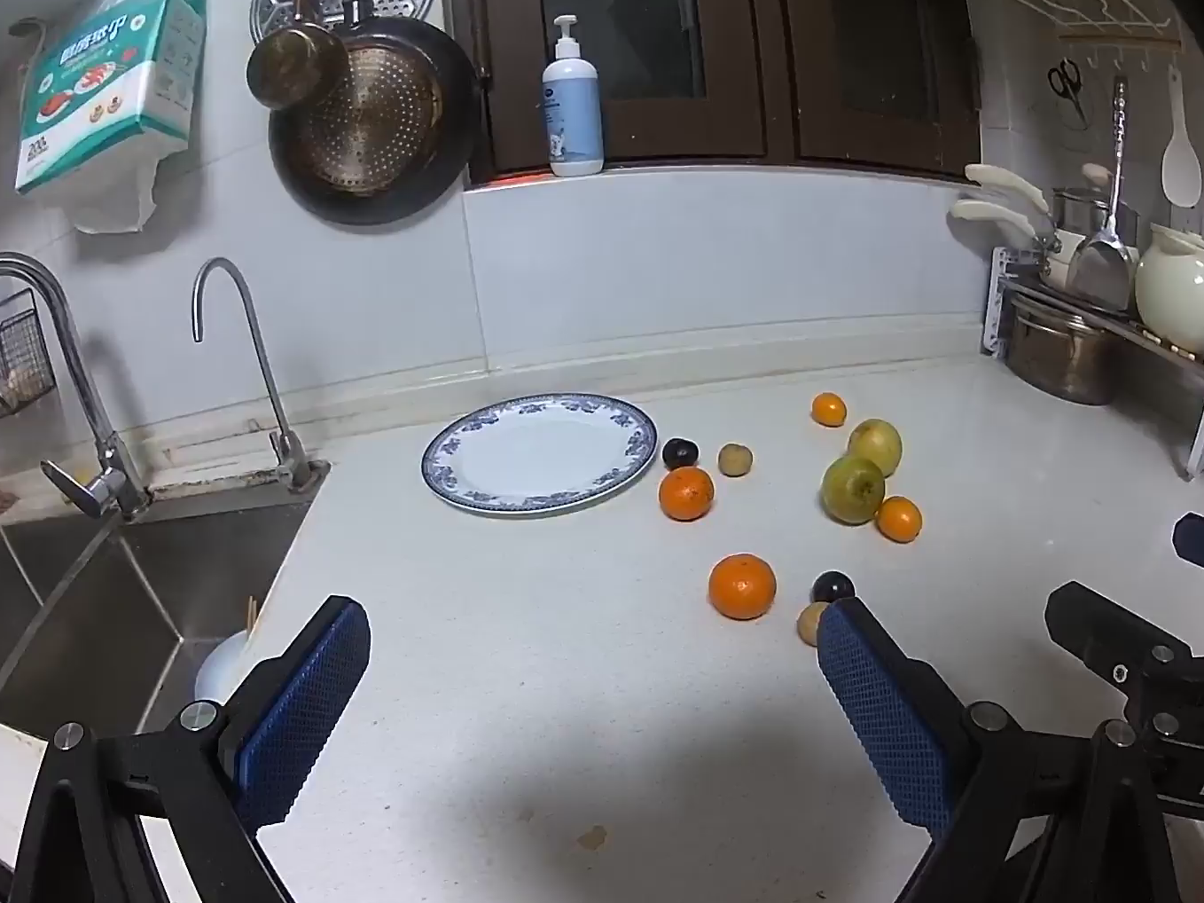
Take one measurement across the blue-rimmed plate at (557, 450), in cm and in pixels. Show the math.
Physical size ≈ 21.9 cm
Edge pixels: (421, 466), (656, 443)
Size in the image = √((656 − 421)² + (466 − 443)²) = 236 px
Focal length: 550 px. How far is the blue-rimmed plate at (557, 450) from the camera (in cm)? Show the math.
Distance from the camera = focal length × physical size / size in the image = 550 × 21.9 / 236 = 51.0 cm
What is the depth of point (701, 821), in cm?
20.1
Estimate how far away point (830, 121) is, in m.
0.581
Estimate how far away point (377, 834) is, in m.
0.198
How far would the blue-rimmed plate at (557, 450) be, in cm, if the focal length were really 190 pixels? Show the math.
Distance from the camera = focal length × physical size / size in the image = 190 × 21.9 / 236 = 17.6 cm
